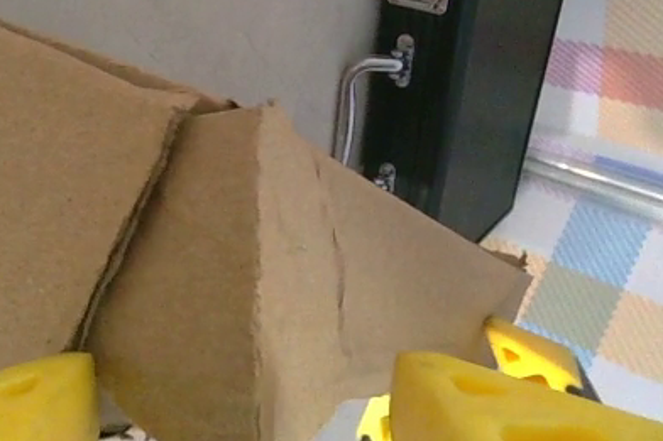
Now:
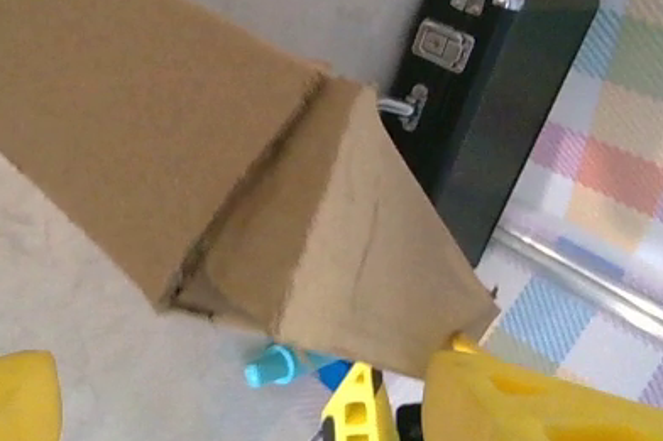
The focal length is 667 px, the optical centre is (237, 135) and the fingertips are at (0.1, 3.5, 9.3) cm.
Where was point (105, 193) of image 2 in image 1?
out of view
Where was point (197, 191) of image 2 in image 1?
[54, 292]
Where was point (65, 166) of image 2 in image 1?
out of view
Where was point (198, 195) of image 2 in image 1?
[56, 297]
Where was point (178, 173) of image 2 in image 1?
[31, 270]
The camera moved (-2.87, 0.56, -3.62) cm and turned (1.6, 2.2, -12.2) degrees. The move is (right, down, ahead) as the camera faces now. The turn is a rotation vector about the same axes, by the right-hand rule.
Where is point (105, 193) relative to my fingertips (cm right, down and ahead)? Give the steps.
Same point in image 1: out of view, so can't triangulate
Depth by eye ≈ 13.4 cm
Right of the camera = (x − centre x) × depth / focal length = (105 − 237) × 13.4 / 667 = -2.7 cm
Down from the camera = (y − centre y) × depth / focal length = (193 − 135) × 13.4 / 667 = 1.2 cm
Offset = (right, down, depth) − fingertips = (-2.7, 1.2, 13.4) − (0.1, 3.5, 9.3) = (-2.8, -2.3, 4.1) cm
Is that point where the fingertips would close? no
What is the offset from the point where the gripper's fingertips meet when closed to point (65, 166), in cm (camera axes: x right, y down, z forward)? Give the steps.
Same point in image 1: out of view, so can't triangulate
Depth by eye ≈ 14.1 cm
Right of the camera = (x − centre x) × depth / focal length = (65 − 237) × 14.1 / 667 = -3.6 cm
Down from the camera = (y − centre y) × depth / focal length = (166 − 135) × 14.1 / 667 = 0.7 cm
Offset = (right, down, depth) − fingertips = (-3.6, 0.7, 14.1) − (0.1, 3.5, 9.3) = (-3.7, -2.8, 4.8) cm
Is that point where the fingertips would close? no
